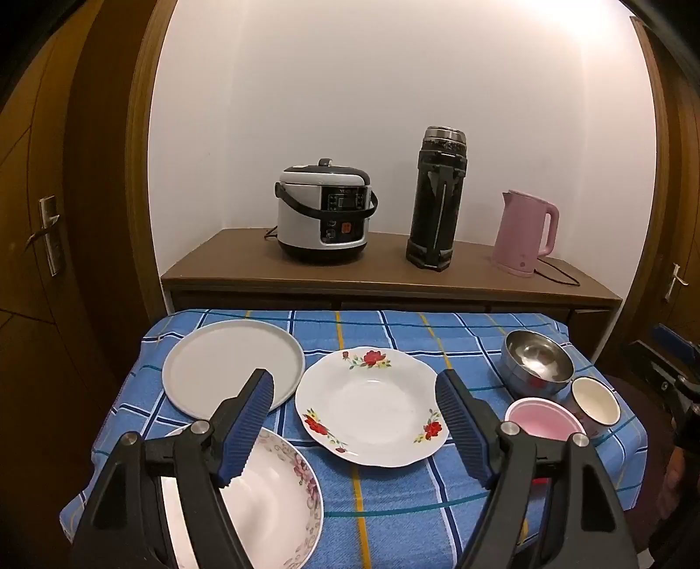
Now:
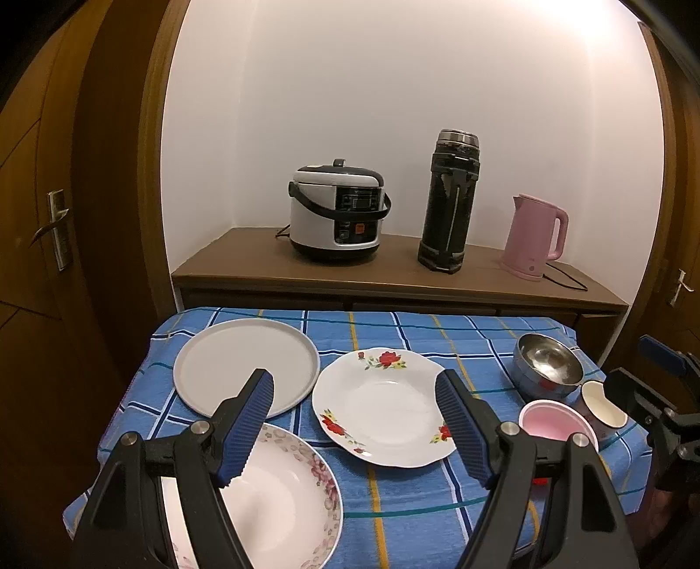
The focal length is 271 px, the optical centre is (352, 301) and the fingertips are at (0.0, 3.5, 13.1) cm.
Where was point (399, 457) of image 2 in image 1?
[383, 456]
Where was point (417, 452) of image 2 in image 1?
[401, 452]
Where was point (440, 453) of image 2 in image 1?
[424, 452]
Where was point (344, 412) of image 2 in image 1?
[327, 412]
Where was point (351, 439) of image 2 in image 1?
[333, 439]
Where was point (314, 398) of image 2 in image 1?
[297, 398]
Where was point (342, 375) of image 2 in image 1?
[326, 375]
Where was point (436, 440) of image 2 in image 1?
[420, 440]
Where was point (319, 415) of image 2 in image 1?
[302, 414]
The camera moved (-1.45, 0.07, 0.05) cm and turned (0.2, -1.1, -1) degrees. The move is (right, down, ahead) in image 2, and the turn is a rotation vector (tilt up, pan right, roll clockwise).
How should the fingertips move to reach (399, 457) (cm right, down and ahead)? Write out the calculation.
In image 1: (383, 456)
Lens distortion: too large to triangulate
Estimated depth ≈ 21.8 cm
Right of the camera ≈ 4.4 cm
Down from the camera ≈ 14.4 cm
From the fingertips = (right, down, depth) - fingertips = (4.4, 14.4, 21.8) - (0.0, 3.5, 13.1) = (4.4, 10.9, 8.7) cm
Would closing now pinch that exact spot? no
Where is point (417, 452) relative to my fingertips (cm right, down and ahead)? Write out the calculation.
In image 1: (401, 452)
Lens distortion: too large to triangulate
Estimated depth ≈ 22.5 cm
Right of the camera ≈ 6.3 cm
Down from the camera ≈ 14.5 cm
From the fingertips = (right, down, depth) - fingertips = (6.3, 14.5, 22.5) - (0.0, 3.5, 13.1) = (6.3, 11.0, 9.4) cm
Would closing now pinch that exact spot? no
